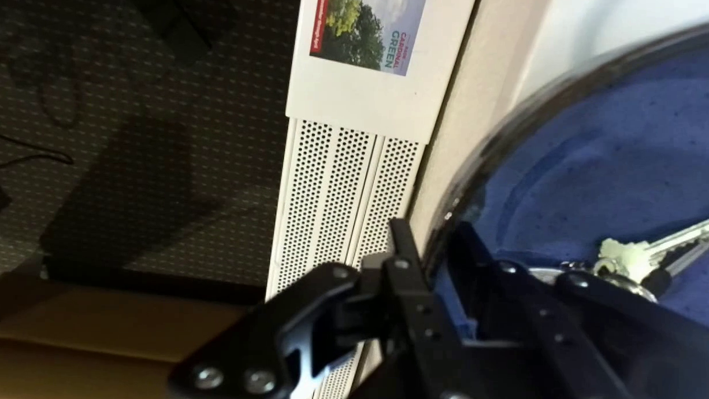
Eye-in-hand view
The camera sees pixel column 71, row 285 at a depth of 118.8 cm.
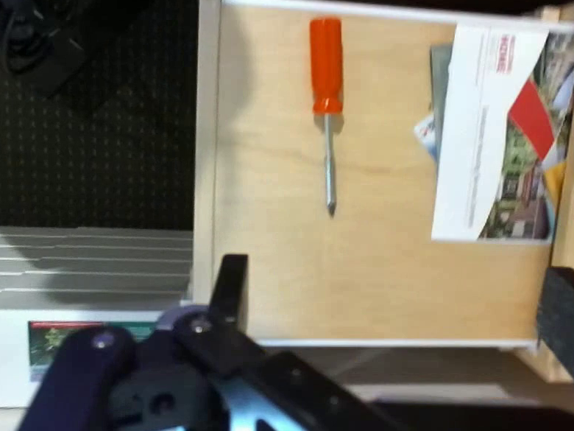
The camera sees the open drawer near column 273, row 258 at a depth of 55.1 cm.
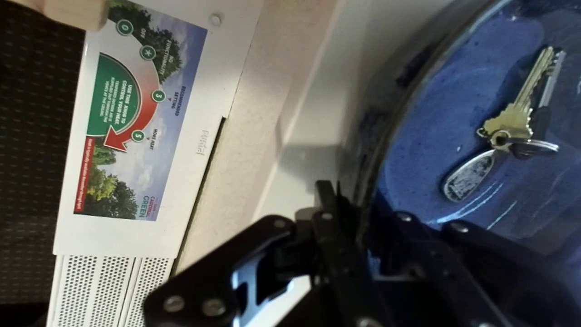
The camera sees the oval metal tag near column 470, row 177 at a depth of 18.3 cm.
